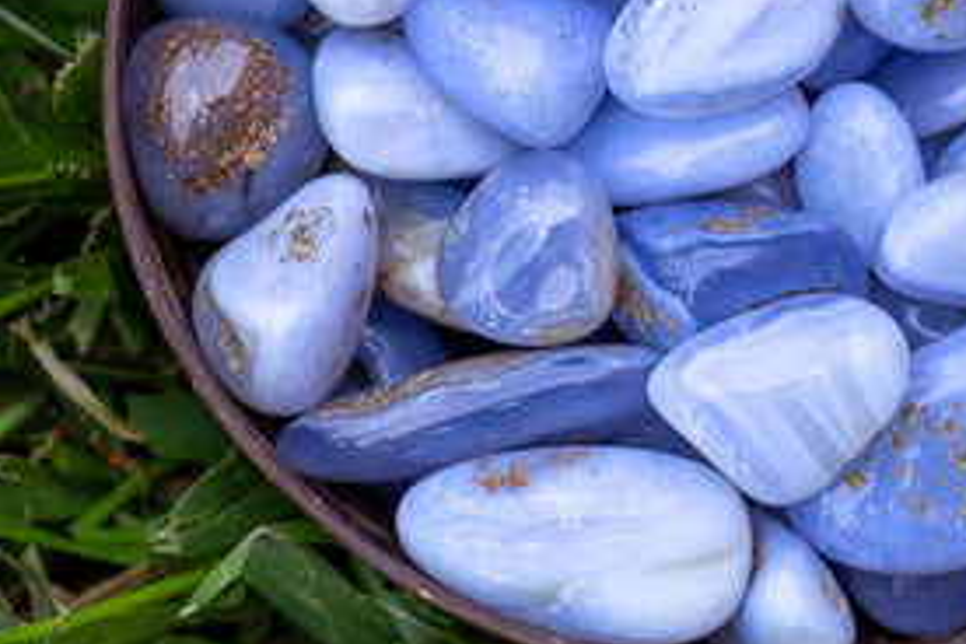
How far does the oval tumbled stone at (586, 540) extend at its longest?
Best guess, 3.4 centimetres.
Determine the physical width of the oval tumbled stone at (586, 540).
About 1.8 centimetres.
